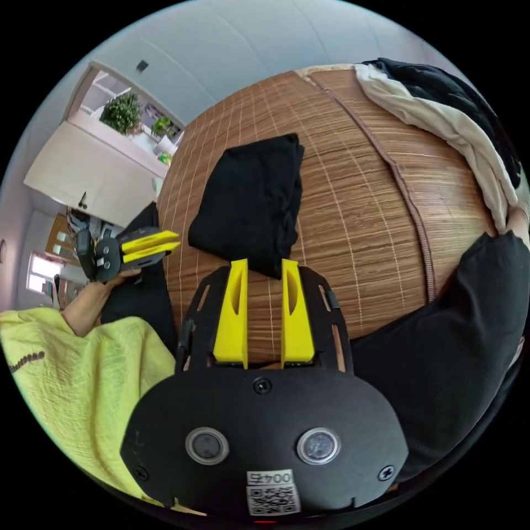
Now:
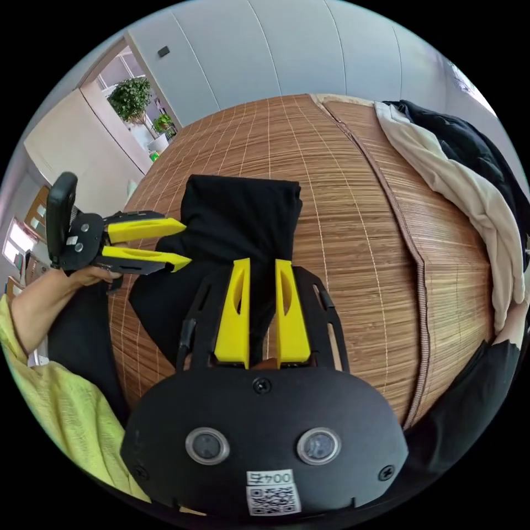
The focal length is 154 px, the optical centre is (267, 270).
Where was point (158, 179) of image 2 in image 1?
[185, 165]
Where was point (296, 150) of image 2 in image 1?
[294, 117]
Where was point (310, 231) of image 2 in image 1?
[314, 162]
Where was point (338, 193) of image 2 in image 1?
[329, 138]
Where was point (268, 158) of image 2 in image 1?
[275, 127]
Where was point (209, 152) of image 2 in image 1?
[224, 134]
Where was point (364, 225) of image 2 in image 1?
[350, 152]
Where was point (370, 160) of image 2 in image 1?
[351, 112]
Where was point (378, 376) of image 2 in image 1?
[386, 239]
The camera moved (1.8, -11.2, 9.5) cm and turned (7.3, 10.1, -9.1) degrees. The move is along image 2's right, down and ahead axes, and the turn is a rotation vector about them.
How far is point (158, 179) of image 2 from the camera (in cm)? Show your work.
In image 1: (185, 165)
Lens distortion: too large to triangulate
Estimated depth ≈ 40.3 cm
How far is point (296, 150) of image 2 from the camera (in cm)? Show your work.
In image 1: (294, 117)
Lens distortion: too large to triangulate
Estimated depth ≈ 27.8 cm
